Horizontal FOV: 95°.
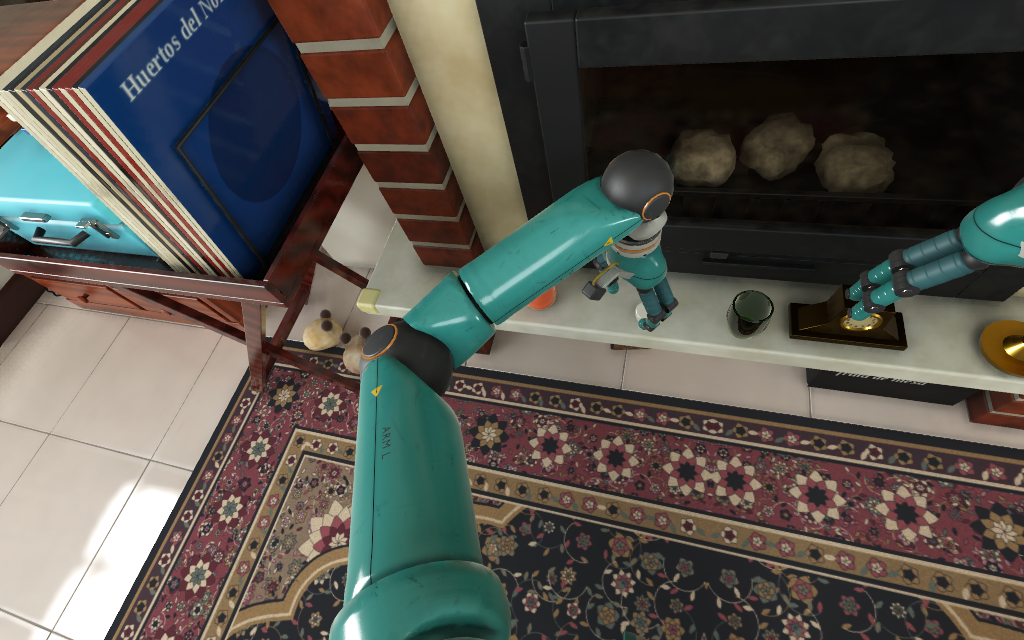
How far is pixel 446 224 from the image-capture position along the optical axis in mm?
798

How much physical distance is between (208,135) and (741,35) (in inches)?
21.85

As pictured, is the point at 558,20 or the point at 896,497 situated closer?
the point at 558,20

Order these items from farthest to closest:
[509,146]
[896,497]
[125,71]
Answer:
[896,497] → [509,146] → [125,71]

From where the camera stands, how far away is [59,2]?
107.9 centimetres

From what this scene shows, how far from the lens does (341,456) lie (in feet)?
3.869

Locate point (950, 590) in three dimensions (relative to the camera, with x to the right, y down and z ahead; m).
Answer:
(0.773, 0.477, 0.832)

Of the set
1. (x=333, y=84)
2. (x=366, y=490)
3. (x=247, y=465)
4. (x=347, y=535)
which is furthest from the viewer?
(x=247, y=465)

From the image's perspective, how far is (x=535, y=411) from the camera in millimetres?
1141

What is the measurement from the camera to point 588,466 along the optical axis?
105.4cm

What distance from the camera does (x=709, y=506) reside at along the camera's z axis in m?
0.969

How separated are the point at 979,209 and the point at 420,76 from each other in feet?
1.888

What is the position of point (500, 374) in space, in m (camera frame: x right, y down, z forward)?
(-0.029, 0.139, 1.207)

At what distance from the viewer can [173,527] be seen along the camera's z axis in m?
1.171

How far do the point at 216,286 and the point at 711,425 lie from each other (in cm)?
97.6

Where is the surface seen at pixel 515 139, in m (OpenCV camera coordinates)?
(0.005, -0.243, 0.636)

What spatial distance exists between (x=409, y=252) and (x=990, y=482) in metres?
1.208

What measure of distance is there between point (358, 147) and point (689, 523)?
3.042 ft

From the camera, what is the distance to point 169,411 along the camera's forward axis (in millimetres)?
1356

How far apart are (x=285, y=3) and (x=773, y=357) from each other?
2.614 ft

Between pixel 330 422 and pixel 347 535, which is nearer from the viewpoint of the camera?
pixel 347 535

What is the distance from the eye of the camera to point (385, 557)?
0.282 m

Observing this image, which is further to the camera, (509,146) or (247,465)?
(247,465)
